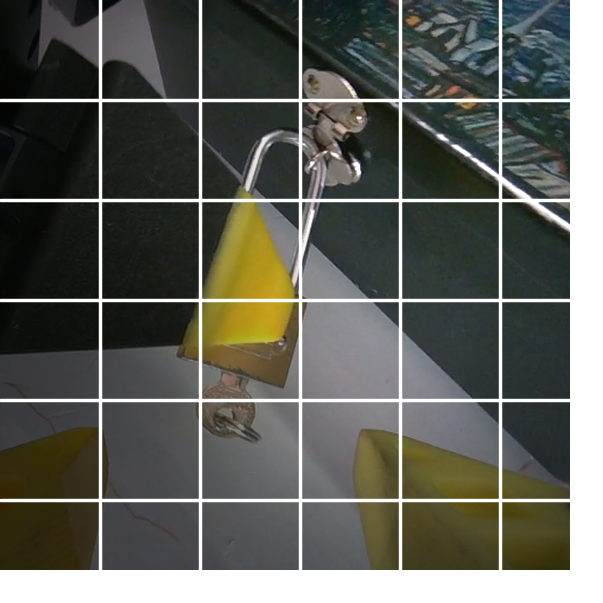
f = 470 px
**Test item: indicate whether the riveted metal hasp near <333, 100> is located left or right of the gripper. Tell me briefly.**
Hmm, right.

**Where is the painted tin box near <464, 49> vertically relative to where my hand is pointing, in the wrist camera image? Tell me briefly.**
7.3 cm up.

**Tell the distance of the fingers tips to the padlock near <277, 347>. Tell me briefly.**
Around 3.8 cm, I'd say.

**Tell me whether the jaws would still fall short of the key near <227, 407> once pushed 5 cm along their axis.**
no

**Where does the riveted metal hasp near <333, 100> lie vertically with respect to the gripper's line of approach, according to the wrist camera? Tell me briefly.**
6.2 cm up in the wrist view.

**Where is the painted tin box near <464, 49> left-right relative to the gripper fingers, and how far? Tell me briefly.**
Close to 5.2 cm right.

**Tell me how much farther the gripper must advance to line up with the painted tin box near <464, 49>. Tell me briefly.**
Something like 4.7 cm.

